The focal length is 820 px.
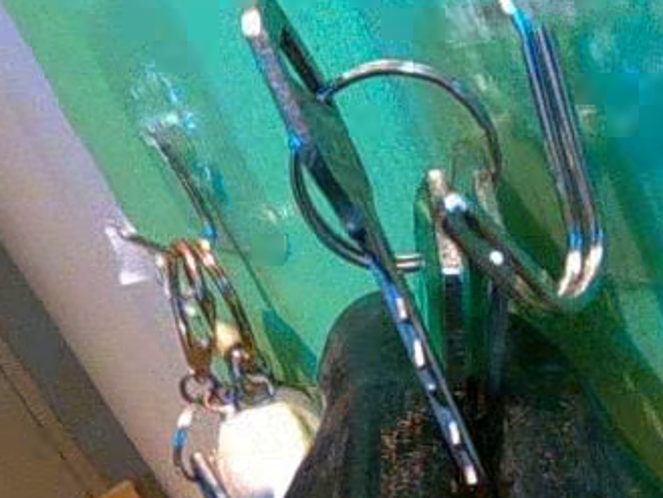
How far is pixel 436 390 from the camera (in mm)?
75

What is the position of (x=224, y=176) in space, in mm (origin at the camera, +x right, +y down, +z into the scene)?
(-21, -14, 159)

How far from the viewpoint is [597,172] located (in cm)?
8.0

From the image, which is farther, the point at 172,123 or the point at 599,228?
the point at 172,123

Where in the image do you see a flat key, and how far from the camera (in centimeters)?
(323, 140), 7.7 centimeters

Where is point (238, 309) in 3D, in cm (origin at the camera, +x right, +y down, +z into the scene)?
(-1.9, 1.3, 16.6)

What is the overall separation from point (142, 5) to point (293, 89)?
0.086 m

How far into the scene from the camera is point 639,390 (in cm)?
9.2

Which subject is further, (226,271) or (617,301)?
(226,271)

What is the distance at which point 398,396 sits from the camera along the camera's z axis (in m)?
0.075

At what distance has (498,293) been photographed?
8.2cm

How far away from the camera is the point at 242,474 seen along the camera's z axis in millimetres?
162

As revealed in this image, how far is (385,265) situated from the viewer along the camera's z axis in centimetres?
7.9

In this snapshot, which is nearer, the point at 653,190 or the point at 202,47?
the point at 653,190

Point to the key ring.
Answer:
[402,154]

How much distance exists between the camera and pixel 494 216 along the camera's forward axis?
84mm

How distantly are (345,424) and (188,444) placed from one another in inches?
4.89

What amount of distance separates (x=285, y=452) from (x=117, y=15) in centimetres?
9.2

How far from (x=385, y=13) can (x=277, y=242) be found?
68mm
